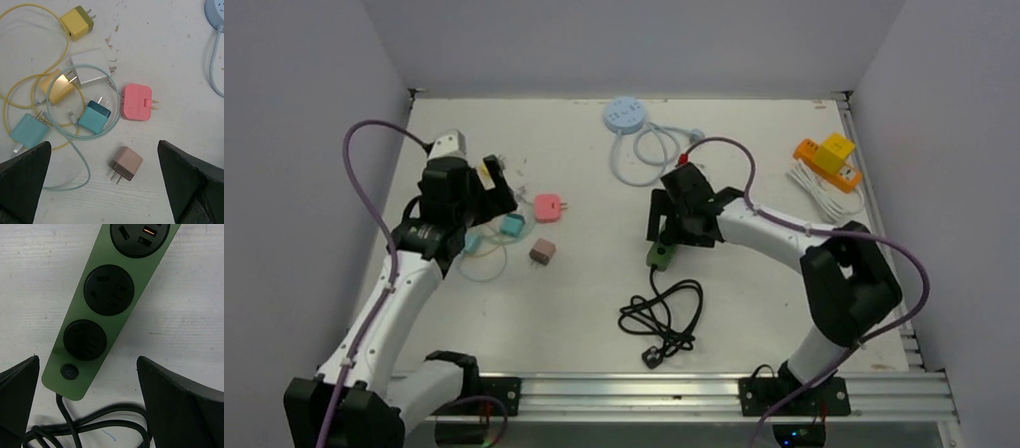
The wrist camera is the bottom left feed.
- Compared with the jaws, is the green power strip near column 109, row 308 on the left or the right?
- From what I can see, right.
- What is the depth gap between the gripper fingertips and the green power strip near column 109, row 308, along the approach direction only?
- 0.9 inches more.
